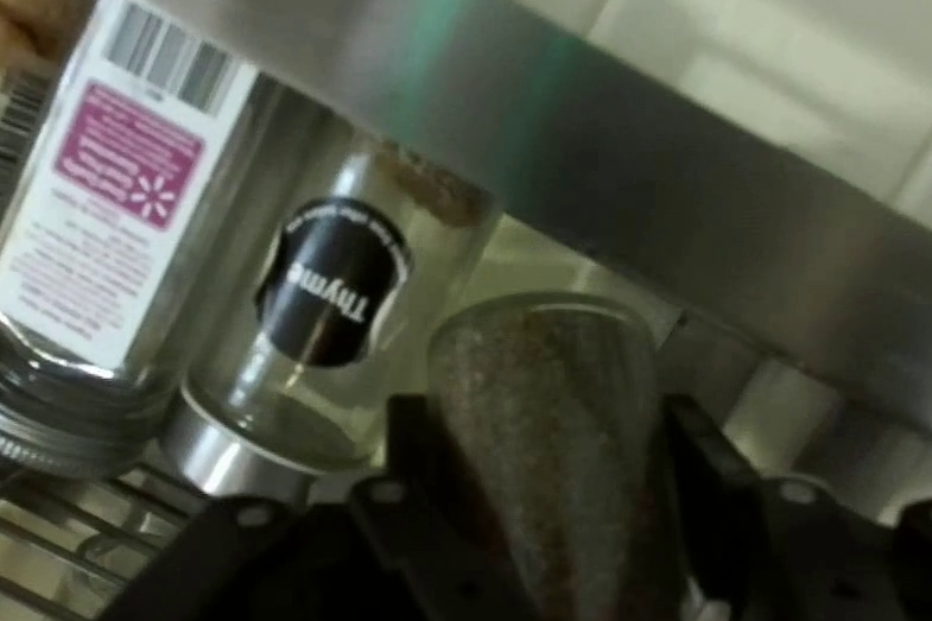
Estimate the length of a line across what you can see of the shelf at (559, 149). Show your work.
Actual size ≈ 2.5 cm
Endpoints: (522, 219), (610, 56)
Size in the image = √((610 - 522)² + (219 - 56)²) = 185 px
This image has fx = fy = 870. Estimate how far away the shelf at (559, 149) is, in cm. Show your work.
Distance from the camera = focal length × actual size / size in the image = 870 × 2.5 / 185 = 11.8 cm
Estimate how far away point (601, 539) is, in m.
0.133
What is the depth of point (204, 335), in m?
0.173
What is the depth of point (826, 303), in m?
0.125
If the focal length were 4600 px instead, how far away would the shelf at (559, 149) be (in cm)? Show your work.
Distance from the camera = focal length × actual size / size in the image = 4600 × 2.5 / 185 = 62.2 cm
